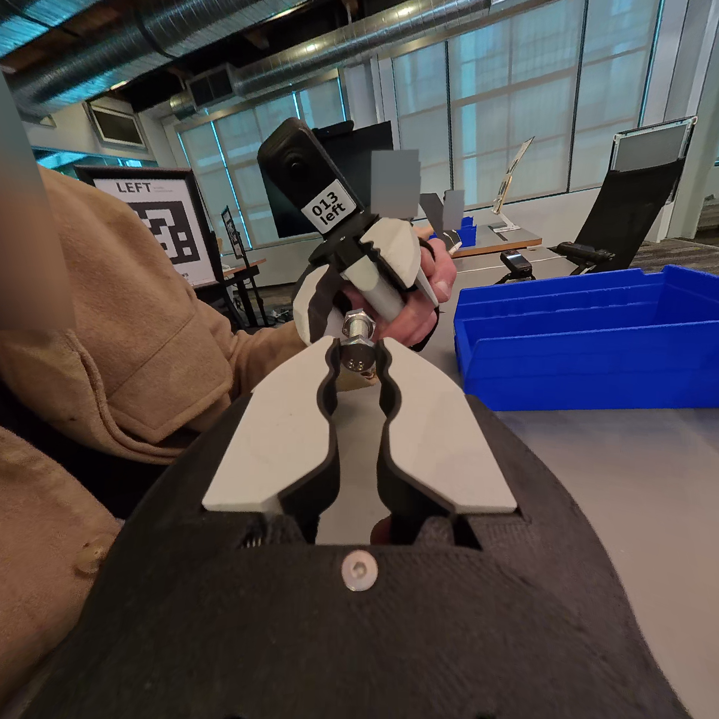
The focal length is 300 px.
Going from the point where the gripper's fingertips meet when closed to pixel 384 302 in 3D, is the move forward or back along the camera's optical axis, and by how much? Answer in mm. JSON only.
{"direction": "forward", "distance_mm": 94}

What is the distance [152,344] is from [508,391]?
0.365 m

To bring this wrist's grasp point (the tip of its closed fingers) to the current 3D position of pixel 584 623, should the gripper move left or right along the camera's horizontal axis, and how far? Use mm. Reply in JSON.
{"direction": "right", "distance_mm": 35}

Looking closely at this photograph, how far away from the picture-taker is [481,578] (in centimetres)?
4.9

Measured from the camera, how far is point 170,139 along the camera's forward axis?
4.999m

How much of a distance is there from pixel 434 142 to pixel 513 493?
17.456 feet

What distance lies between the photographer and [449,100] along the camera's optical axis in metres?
4.027

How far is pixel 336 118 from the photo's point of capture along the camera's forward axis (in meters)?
4.354

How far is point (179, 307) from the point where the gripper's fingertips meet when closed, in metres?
0.240

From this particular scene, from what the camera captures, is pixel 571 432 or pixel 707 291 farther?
pixel 707 291

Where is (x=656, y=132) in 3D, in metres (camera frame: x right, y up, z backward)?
(1.251, 0.959, -1.271)

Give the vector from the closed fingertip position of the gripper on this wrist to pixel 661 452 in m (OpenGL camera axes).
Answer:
(0.273, -0.092, -0.128)

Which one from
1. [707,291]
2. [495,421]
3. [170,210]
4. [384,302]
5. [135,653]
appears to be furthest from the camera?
[170,210]

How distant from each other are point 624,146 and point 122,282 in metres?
1.957

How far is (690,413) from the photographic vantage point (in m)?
0.307

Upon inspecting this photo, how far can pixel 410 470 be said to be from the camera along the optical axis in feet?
0.234

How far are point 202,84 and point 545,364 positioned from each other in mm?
5575

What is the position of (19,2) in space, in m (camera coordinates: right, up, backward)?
(-2.543, 2.672, -2.258)

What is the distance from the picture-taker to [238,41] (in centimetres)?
364.3

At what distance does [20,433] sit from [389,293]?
28.7 centimetres

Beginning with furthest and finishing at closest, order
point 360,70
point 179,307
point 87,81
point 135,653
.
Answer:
point 360,70, point 87,81, point 179,307, point 135,653

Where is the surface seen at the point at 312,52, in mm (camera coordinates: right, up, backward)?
(-556, 3633, -3571)

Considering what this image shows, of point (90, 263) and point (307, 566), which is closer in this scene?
point (307, 566)

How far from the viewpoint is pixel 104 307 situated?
0.253m

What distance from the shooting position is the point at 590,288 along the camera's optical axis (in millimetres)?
452

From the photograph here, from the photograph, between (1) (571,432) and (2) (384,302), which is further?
(1) (571,432)

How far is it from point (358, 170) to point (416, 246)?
3956 millimetres
